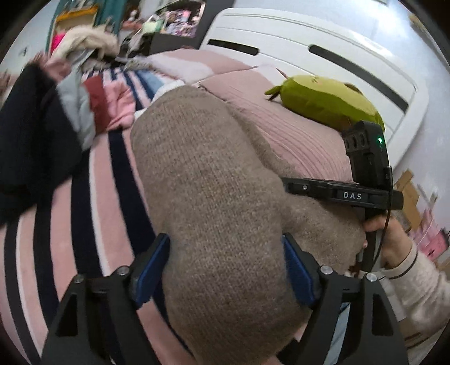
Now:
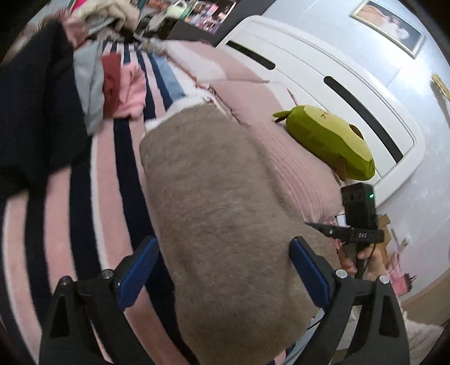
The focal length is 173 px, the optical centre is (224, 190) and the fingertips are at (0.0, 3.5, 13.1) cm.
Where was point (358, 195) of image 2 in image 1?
[360, 138]
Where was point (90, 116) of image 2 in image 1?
[82, 133]
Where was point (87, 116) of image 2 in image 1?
[80, 134]
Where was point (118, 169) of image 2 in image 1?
[114, 173]
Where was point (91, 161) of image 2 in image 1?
[90, 170]
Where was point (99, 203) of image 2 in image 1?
[98, 204]
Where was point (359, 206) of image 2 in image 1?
[363, 154]
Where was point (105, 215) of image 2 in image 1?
[103, 214]
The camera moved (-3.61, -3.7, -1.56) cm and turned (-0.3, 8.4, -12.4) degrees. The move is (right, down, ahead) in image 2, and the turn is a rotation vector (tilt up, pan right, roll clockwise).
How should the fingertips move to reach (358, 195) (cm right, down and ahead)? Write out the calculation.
Same point in image 1: (360, 138)
Lens distortion: too large to triangulate
Estimated depth ≈ 24.1 cm
Right of the camera ≈ 23.9 cm
Down from the camera ≈ 0.9 cm
From the fingertips = (right, down, depth) − fingertips = (23.9, 0.9, 24.1) − (0.0, 3.5, 13.1) = (23.9, -2.6, 11.0) cm
Is that point where the fingertips would close? no
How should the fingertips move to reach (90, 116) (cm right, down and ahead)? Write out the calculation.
Same point in image 1: (82, 133)
Lens distortion: too large to triangulate
Estimated depth ≈ 19.3 cm
Right of the camera ≈ -21.2 cm
Down from the camera ≈ -11.7 cm
From the fingertips = (right, down, depth) − fingertips = (-21.2, -11.7, 19.3) − (0.0, 3.5, 13.1) = (-21.2, -15.2, 6.2) cm
Is that point where the fingertips would close? no
